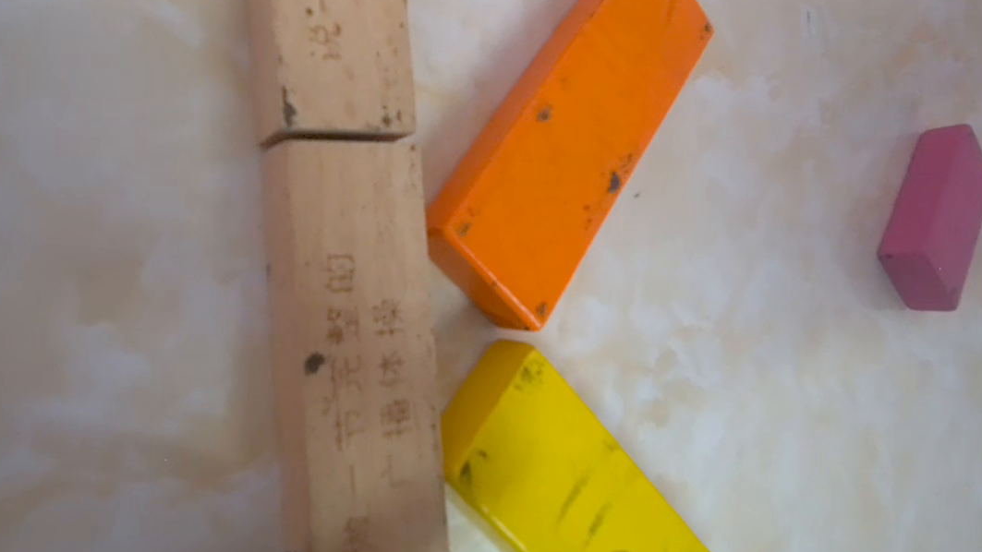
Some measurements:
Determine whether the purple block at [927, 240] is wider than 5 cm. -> No.
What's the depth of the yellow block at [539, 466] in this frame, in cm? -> 11.7 cm.
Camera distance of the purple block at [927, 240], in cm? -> 20.4 cm.
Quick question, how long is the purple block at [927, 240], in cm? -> 6.6 cm.
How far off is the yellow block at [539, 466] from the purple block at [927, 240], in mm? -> 169 mm.
